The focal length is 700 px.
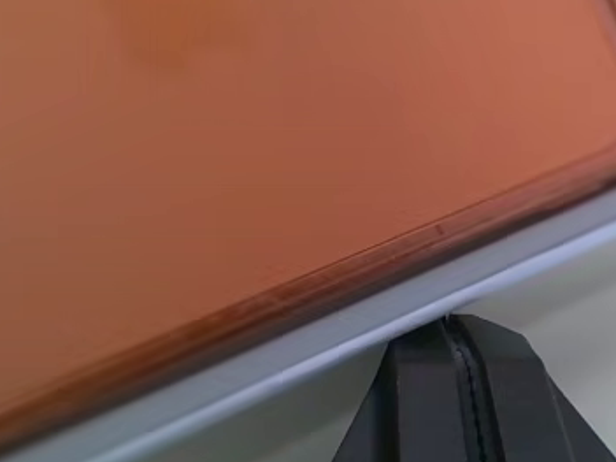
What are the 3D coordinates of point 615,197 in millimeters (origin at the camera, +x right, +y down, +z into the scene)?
(43, -5, 94)

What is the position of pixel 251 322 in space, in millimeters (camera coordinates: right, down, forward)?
(-7, 11, 83)

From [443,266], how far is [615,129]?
3.1 centimetres

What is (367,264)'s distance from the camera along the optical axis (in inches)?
3.36

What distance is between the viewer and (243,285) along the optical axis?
8.3 cm

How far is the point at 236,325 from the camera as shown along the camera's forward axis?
83 millimetres

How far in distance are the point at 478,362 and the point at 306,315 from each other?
2.2 cm

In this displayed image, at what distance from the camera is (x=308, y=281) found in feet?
0.275

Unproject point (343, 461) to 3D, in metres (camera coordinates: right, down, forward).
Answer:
(0.003, 0.023, 0.067)

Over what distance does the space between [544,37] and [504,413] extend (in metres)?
0.053

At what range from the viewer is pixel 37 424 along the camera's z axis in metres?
0.081

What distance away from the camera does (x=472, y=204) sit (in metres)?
0.088

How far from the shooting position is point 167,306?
82 millimetres

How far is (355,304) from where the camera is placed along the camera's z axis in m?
0.086

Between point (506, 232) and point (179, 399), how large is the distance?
0.152 ft

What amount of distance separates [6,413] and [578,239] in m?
0.074

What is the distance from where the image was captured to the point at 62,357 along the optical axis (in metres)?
0.081
